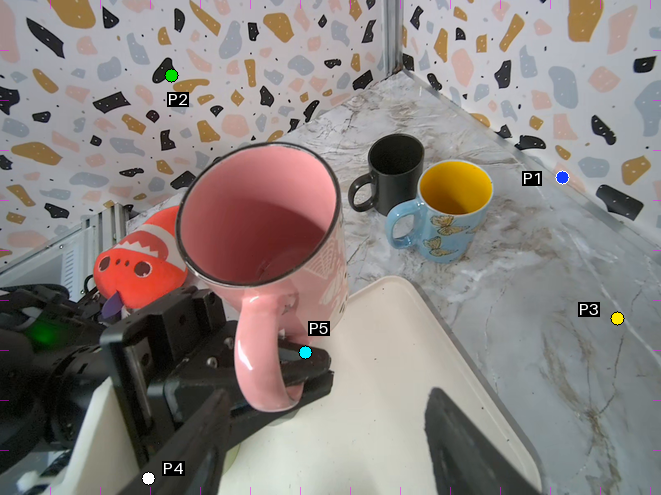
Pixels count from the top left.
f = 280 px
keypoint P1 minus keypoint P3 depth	4.8 inches
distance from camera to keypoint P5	6.5 inches
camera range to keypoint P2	20.5 inches
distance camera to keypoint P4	2.4 inches
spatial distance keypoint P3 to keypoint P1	8.9 inches
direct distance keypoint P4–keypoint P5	4.2 inches
